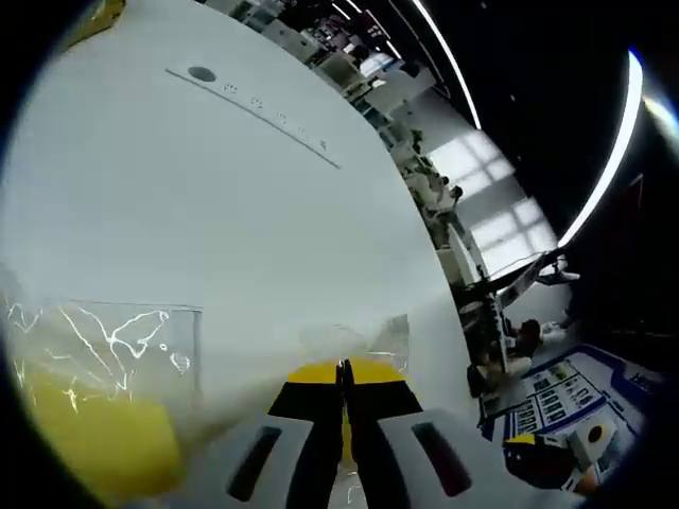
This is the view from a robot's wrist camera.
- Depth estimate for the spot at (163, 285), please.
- Looks like 0.086 m.
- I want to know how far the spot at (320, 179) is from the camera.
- Close to 0.269 m.
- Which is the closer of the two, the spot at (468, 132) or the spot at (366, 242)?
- I'd say the spot at (366, 242).
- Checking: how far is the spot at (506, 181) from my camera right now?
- Maybe 3.745 m.
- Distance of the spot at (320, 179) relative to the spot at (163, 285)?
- Estimated: 0.221 m.
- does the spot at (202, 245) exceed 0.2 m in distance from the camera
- no
